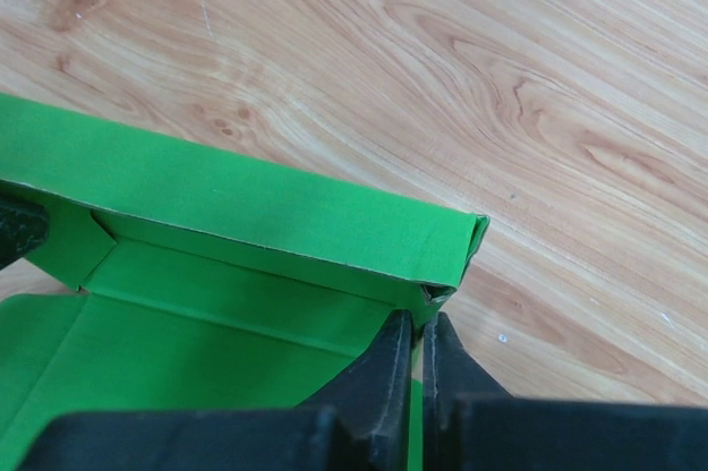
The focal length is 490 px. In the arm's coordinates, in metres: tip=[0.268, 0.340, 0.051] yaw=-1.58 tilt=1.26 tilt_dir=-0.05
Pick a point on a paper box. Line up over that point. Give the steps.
Paper box: at (240, 263)
Going straight down, the gripper lands at: (394, 327)
Offset right in the picture: about -0.055 m
Offset up in the picture: about 0.030 m
Picture right, in the arm's axes = (cos(yaw), sin(yaw)) = (cos(-1.58), sin(-1.58)) = (-0.009, -1.000)
Picture up, in the arm's axes = (-sin(yaw), cos(yaw)) = (1.000, -0.009)
Move = offset right * picture right + offset up * picture up = -0.055 * (-0.009, -1.000) + 0.030 * (1.000, -0.009) = (0.030, 0.055) m
New position = tip + move = (0.268, 0.340) + (0.030, 0.055) = (0.298, 0.395) m
Length of the move = sqrt(0.030^2 + 0.055^2) = 0.063 m
Lined up before the move (within 0.02 m)? 0.063 >= 0.02, so no
